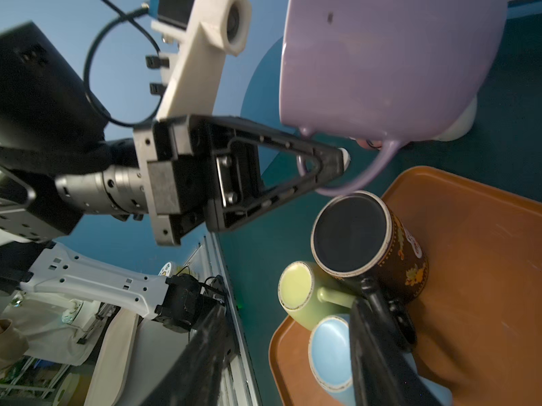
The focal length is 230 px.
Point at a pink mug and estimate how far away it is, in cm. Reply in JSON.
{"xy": [385, 66], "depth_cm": 10.5}
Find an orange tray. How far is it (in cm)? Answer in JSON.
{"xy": [505, 309], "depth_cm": 22.9}
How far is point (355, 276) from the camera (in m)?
0.235
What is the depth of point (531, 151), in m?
0.282
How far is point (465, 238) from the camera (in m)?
0.281
